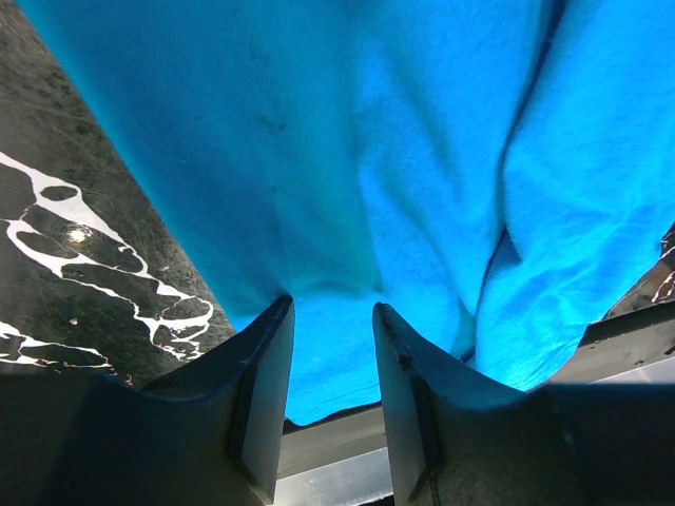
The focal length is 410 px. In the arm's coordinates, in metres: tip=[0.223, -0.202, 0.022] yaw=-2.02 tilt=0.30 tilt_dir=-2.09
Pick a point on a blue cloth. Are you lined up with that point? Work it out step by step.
Blue cloth: at (339, 155)
Where the gripper would land: (330, 301)
Offset right in the image ≈ 0.002 m
Offset up in the image ≈ 0.064 m
Image right, in the arm's axes = (cos(yaw), sin(yaw)) = (cos(-2.02), sin(-2.02)) = (-0.434, -0.901)
Image up, in the arm's axes = (-sin(yaw), cos(yaw)) = (0.901, -0.434)
Move = offset right * image right + offset up * image up = 0.002 * (-0.434, -0.901) + 0.064 * (0.901, -0.434) = (0.057, -0.030) m
Target = tip + move = (0.223, -0.202) + (0.057, -0.030) = (0.280, -0.232) m
Distance to move = sqrt(0.057^2 + (-0.030)^2) = 0.064 m
Lined up (within 0.02 m)? 0.064 >= 0.02, so no
